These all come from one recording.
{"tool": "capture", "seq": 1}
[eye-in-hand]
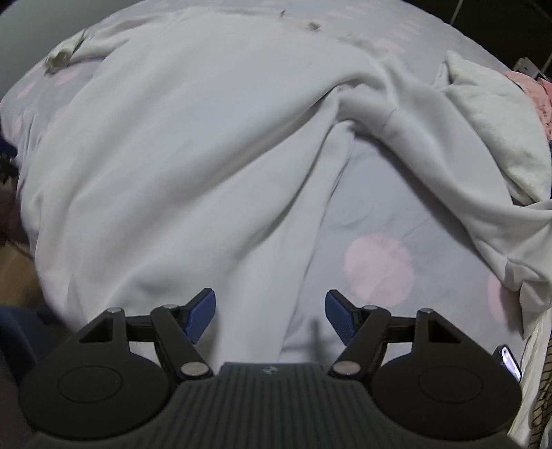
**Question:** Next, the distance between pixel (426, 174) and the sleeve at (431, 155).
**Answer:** Estimated: 2.6 centimetres.

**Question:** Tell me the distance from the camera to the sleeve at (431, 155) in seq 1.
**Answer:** Approximately 25.9 centimetres.

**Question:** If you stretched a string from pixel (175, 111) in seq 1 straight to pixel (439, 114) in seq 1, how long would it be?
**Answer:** Just about 34.7 centimetres.

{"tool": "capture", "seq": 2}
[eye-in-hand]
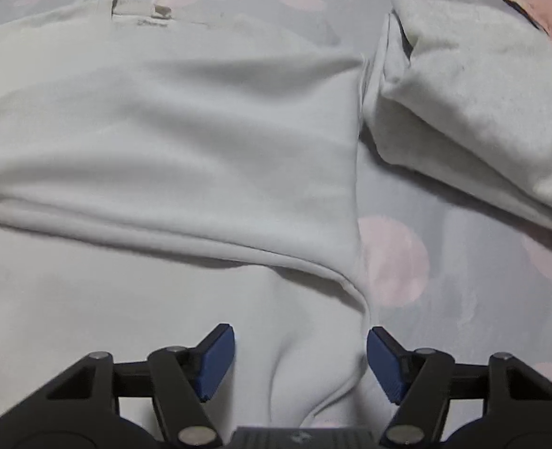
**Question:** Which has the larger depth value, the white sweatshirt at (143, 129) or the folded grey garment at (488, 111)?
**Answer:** The white sweatshirt is further.

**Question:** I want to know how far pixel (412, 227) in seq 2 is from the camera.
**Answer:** It's 25.0 centimetres away.

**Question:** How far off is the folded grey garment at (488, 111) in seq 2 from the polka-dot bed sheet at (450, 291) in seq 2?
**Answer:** I get 13.9 centimetres.

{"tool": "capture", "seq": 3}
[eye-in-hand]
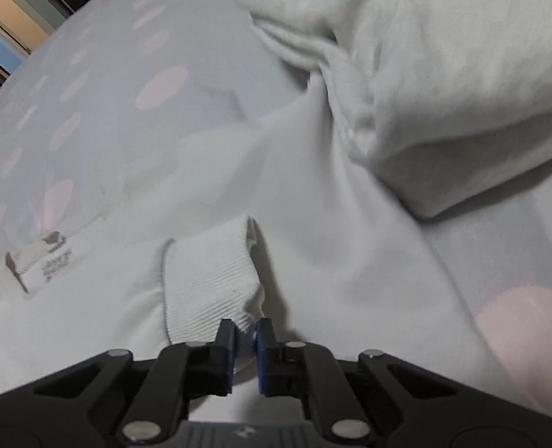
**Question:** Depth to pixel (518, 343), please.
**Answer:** I'd say 13.6 centimetres.

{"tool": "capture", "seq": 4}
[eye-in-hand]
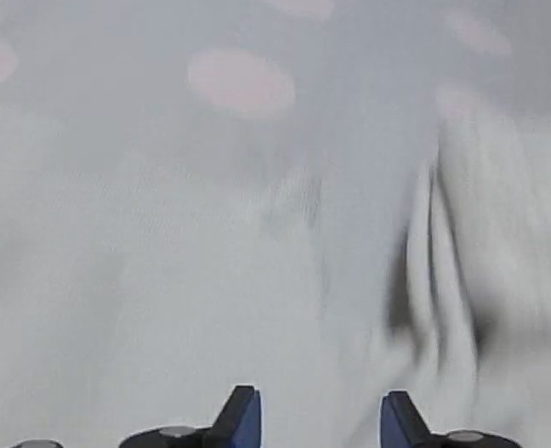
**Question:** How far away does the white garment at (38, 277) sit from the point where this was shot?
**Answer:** 27.2 centimetres.

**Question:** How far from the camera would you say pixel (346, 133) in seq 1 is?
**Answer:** Depth: 29.3 centimetres.

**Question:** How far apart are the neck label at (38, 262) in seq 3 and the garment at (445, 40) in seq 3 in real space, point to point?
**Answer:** Around 37.0 centimetres.

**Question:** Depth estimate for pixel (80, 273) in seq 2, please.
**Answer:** Its depth is about 19.5 centimetres.

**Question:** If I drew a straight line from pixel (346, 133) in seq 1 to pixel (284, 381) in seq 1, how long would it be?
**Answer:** I get 30.0 centimetres.

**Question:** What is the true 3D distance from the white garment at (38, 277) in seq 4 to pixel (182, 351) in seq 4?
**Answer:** 7.4 centimetres or so.

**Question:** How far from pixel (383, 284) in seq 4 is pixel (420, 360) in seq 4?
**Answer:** Roughly 8.7 centimetres in a straight line.

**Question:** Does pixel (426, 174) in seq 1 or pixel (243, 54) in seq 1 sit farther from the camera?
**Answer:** Looks like pixel (243, 54) in seq 1.

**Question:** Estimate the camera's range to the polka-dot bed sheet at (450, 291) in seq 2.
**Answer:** Roughly 22.8 centimetres.

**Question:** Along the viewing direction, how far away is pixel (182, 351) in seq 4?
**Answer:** That's 26.6 centimetres.

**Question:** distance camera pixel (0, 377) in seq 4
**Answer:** Looks like 23.6 centimetres.

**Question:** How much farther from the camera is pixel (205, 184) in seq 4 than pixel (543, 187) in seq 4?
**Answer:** By about 7.0 centimetres.

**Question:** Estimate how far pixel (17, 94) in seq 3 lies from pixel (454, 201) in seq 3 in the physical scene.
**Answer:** About 105.8 centimetres, straight-line.

